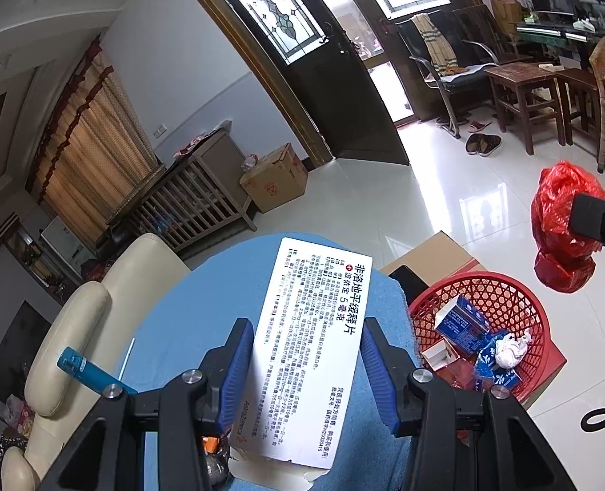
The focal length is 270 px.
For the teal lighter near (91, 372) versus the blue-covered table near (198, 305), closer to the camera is the teal lighter.
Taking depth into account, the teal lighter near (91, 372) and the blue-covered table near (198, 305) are 13.3 in apart.
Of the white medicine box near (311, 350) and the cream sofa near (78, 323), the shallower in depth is the white medicine box.
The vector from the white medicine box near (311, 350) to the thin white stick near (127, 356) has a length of 33.7 in.
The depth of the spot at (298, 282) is 4.6 in.
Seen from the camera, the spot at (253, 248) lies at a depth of 28.6 in.
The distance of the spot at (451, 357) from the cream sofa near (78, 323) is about 38.3 in.
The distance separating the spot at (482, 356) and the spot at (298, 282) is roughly 14.8 in.
